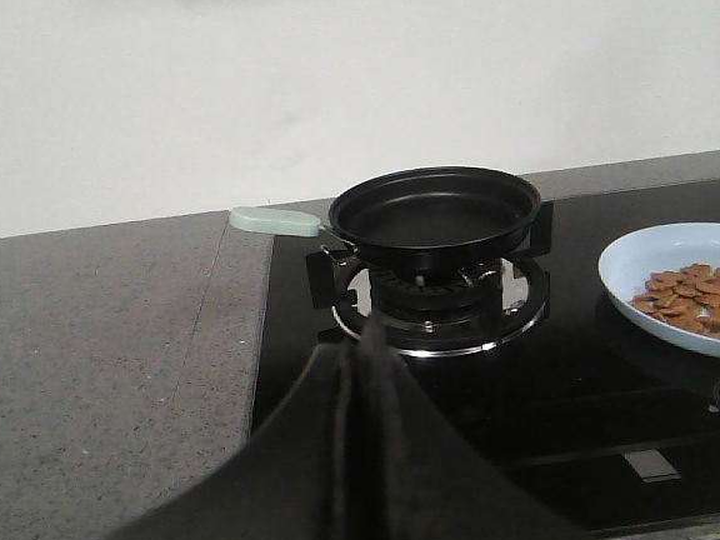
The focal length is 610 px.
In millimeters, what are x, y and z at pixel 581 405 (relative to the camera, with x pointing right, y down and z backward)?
(140, 85, -392)

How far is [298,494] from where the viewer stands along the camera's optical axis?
0.068m

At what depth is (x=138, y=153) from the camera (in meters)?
0.721

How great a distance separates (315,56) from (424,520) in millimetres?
677

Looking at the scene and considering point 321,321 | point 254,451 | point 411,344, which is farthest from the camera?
point 321,321

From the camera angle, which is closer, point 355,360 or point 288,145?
point 355,360

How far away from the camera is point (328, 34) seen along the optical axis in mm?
673

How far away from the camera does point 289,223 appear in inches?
17.01

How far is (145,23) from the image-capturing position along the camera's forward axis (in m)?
0.653

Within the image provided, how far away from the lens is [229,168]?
739 millimetres

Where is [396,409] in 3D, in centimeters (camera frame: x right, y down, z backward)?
(0.5, 2.1, -9.1)

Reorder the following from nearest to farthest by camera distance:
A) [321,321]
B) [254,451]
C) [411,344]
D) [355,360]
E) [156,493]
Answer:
[254,451] < [355,360] < [156,493] < [411,344] < [321,321]

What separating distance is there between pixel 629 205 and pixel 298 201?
382mm

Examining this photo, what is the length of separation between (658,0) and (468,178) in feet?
1.155

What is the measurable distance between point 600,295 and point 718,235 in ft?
0.407

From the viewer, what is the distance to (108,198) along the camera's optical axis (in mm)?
744

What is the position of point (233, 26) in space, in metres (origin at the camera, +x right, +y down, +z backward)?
(-0.138, -0.264, -0.662)

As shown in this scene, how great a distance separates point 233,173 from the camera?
0.742 meters

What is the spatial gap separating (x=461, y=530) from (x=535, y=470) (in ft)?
1.033

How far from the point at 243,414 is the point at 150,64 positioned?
1.433 ft

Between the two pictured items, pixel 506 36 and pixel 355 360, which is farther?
pixel 506 36

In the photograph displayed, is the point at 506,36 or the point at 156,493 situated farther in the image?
the point at 506,36

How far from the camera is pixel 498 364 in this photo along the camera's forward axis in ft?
1.431
